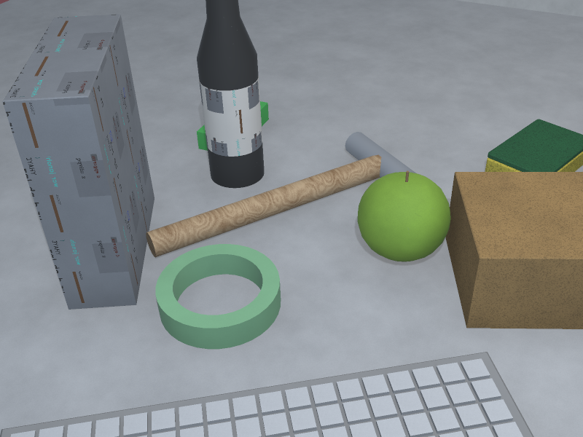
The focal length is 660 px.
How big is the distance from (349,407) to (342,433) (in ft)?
0.073

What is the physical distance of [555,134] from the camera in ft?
2.401

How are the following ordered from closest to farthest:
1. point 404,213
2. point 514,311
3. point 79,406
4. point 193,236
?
point 79,406 < point 514,311 < point 404,213 < point 193,236

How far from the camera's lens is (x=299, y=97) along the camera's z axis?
887 mm

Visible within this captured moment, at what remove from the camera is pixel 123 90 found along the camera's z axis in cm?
57.7

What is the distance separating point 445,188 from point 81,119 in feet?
1.294

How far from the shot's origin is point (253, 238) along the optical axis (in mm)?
647

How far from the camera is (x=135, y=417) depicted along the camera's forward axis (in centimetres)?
46.2

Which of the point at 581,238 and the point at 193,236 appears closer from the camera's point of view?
the point at 581,238

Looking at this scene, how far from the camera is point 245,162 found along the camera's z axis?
2.302 ft

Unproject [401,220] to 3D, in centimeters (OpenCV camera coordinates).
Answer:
(9.4, 0.2, 56.4)

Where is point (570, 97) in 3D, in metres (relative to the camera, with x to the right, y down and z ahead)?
(0.363, -0.157, 0.864)

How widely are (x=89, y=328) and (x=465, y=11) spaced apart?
859 mm

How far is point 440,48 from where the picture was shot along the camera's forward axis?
1.004 metres

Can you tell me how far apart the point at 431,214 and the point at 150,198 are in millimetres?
287

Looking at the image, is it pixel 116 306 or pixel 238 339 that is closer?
pixel 238 339

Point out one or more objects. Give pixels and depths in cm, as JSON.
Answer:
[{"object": "box", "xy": [85, 158], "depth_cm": 48.6}, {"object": "hammer", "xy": [279, 197], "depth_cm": 66.1}, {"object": "sponge", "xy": [538, 150], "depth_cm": 70.6}]

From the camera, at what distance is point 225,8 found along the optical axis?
61.5 centimetres
